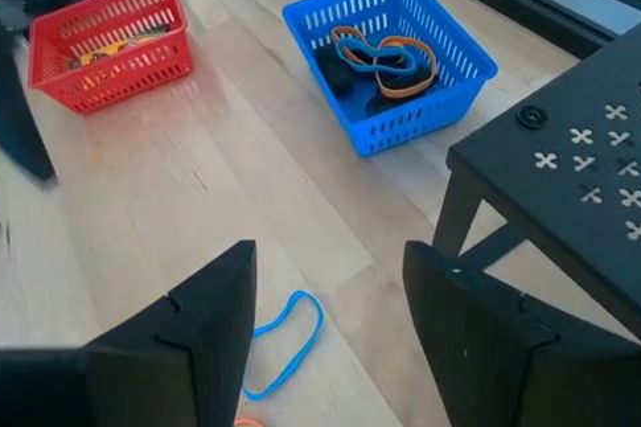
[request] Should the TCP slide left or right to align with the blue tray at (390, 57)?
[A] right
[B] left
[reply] A
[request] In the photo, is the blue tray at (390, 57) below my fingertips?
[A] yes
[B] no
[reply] B
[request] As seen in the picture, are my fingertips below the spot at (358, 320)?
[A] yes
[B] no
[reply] B
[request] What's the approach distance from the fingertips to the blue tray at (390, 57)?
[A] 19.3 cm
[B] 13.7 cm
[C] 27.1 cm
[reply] C
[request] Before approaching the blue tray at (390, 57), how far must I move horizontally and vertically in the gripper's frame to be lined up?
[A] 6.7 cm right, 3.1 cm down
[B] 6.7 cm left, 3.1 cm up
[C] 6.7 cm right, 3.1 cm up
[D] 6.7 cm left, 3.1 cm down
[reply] C
